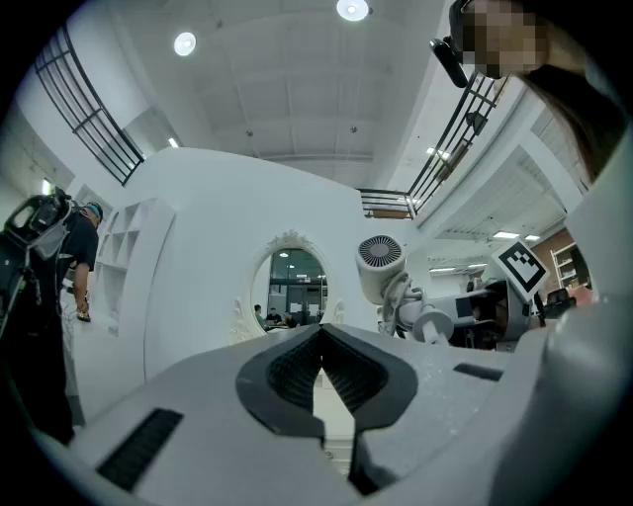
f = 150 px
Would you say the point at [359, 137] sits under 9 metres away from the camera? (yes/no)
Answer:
Yes.
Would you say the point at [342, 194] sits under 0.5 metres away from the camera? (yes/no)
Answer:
No.
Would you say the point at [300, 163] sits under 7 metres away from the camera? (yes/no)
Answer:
Yes.
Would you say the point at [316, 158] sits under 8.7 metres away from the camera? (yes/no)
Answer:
Yes.
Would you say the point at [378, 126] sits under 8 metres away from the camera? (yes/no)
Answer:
Yes.
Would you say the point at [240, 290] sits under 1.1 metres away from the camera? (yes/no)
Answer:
Yes.
